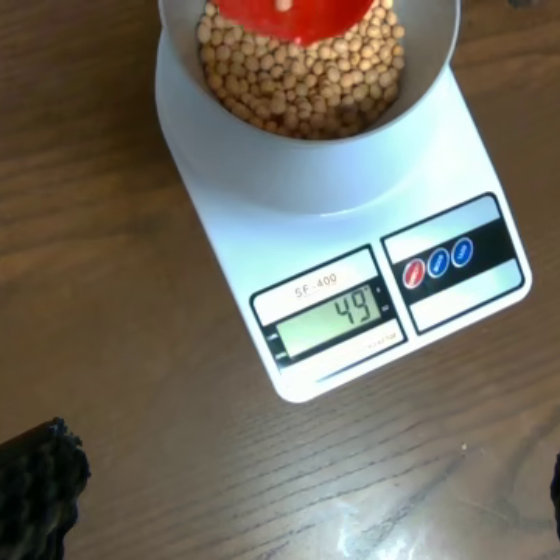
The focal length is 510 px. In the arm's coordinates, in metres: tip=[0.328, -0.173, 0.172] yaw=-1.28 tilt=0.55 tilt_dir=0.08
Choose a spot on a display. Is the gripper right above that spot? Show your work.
Display: pixel (327, 325)
Where the gripper would land: (277, 374)
Offset right in the picture ≈ 0.025 m
Offset up in the picture ≈ 0.025 m
Picture right, in the arm's axes = (cos(yaw), sin(yaw)) = (cos(-1.28), sin(-1.28)) = (0.287, -0.958)
Picture up, in the arm's axes = (-sin(yaw), cos(yaw)) = (0.958, 0.287)
Move = offset right × picture right + offset up × picture up = 0.025 × (0.287, -0.958) + 0.025 × (0.958, 0.287) = (0.031, -0.017) m
Goal = tip + move = (0.328, -0.173) + (0.031, -0.017) = (0.359, -0.190) m
Distance to move = √(0.031² + (-0.017)²) = 0.035 m
Lined up (within 0.02 m)? 0.035 ≥ 0.02, so no
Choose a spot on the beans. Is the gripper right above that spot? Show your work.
Beans: pixel (305, 78)
Where the gripper would land: (277, 374)
Offset right in the picture ≈ 0.008 m
Offset up in the picture ≈ 0.135 m
Picture right, in the arm's axes = (cos(yaw), sin(yaw)) = (cos(-1.28), sin(-1.28)) = (0.287, -0.958)
Picture up, in the arm's axes = (-sin(yaw), cos(yaw)) = (0.958, 0.287)
Move = offset right × picture right + offset up × picture up = 0.008 × (0.287, -0.958) + 0.135 × (0.958, 0.287) = (0.132, 0.031) m
Goal = tip + move = (0.328, -0.173) + (0.132, 0.031) = (0.460, -0.142) m
Distance to move = √(0.132² + 0.031²) = 0.136 m
Lined up (within 0.02 m)? 0.136 ≥ 0.02, so no
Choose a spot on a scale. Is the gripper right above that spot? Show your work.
Scale: pixel (444, 179)
Where the gripper would land: (277, 374)
Offset right in the picture ≈ 0.085 m
Offset up in the picture ≈ 0.102 m
Picture right, in the arm's axes = (cos(yaw), sin(yaw)) = (cos(-1.28), sin(-1.28)) = (0.287, -0.958)
Picture up, in the arm's axes = (-sin(yaw), cos(yaw)) = (0.958, 0.287)
Move = offset right × picture right + offset up × picture up = 0.085 × (0.287, -0.958) + 0.102 × (0.958, 0.287) = (0.122, -0.052) m
Goal = tip + move = (0.328, -0.173) + (0.122, -0.052) = (0.450, -0.225) m
Distance to move = √(0.122² + (-0.052)²) = 0.133 m
Lined up (within 0.02 m)? 0.133 ≥ 0.02, so no
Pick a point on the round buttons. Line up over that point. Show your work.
Round buttons: pixel (439, 263)
Where the gripper would land: (277, 374)
Offset right in the picture ≈ 0.083 m
Offset up in the picture ≈ 0.059 m
Picture right, in the arm's axes = (cos(yaw), sin(yaw)) = (cos(-1.28), sin(-1.28)) = (0.287, -0.958)
Picture up, in the arm's axes = (-sin(yaw), cos(yaw)) = (0.958, 0.287)
Move = offset right × picture right + offset up × picture up = 0.083 × (0.287, -0.958) + 0.059 × (0.958, 0.287) = (0.080, -0.063) m
Goal = tip + move = (0.328, -0.173) + (0.080, -0.063) = (0.408, -0.236) m
Distance to move = √(0.080² + (-0.063)²) = 0.102 m
Lined up before the move (within 0.02 m)? 0.102 ≥ 0.02, so no
